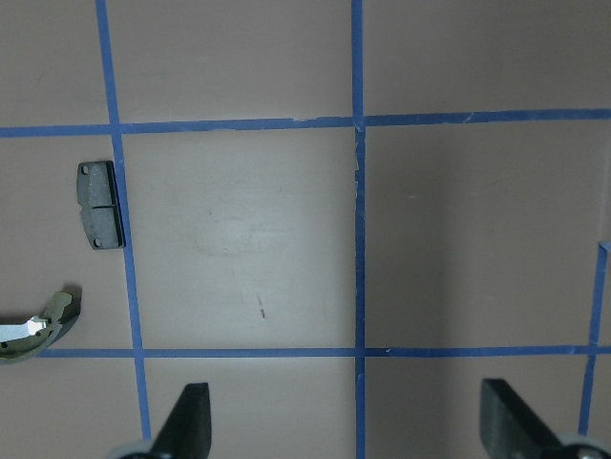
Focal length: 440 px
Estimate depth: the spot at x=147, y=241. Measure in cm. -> Approx. 45.8 cm
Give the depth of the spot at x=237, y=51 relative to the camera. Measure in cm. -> Approx. 41.7 cm
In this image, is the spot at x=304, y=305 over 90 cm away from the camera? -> Nope
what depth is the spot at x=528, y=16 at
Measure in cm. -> Approx. 40.0 cm
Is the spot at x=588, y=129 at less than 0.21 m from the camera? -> Nope
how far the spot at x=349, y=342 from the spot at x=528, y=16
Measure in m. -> Approx. 0.356 m
